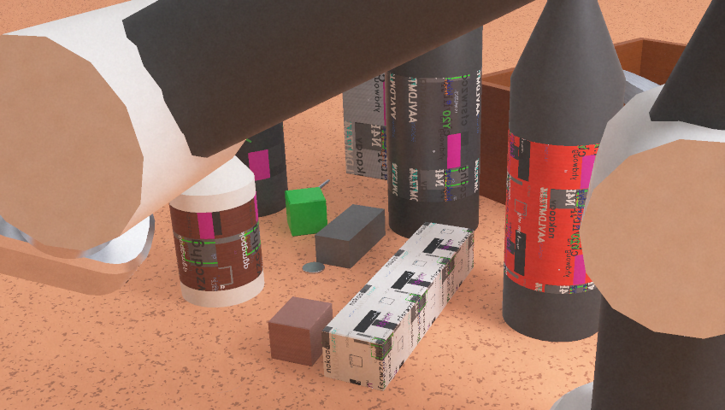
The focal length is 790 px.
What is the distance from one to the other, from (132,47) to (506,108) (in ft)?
1.693

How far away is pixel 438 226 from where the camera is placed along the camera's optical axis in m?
0.679

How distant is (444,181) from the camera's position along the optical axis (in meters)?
0.716

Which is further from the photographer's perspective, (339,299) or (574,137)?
(339,299)

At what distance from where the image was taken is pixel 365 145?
888 millimetres

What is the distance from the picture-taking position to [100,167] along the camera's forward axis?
31.0cm

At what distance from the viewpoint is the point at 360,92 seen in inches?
34.11

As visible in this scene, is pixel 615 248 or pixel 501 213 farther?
pixel 501 213

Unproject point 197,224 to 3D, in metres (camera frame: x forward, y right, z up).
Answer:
(0.613, -0.127, -0.015)

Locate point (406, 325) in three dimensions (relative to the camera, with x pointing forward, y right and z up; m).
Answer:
(0.552, 0.031, -0.084)

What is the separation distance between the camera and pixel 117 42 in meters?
0.315

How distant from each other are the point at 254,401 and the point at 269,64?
28.6 centimetres

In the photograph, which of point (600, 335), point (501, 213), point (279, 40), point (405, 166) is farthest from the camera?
point (501, 213)

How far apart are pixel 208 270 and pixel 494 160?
32.9cm

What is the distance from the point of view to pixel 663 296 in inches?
13.46

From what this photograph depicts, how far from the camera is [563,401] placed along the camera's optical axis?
0.456 metres

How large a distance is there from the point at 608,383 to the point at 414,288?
0.666 ft

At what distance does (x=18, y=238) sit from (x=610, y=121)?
0.323 metres

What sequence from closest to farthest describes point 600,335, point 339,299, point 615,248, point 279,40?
point 279,40
point 615,248
point 600,335
point 339,299

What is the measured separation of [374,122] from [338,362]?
0.389m

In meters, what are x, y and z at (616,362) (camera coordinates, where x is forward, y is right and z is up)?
(0.389, 0.125, -0.077)

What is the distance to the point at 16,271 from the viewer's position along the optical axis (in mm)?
460

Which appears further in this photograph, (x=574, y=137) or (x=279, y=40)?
(x=574, y=137)
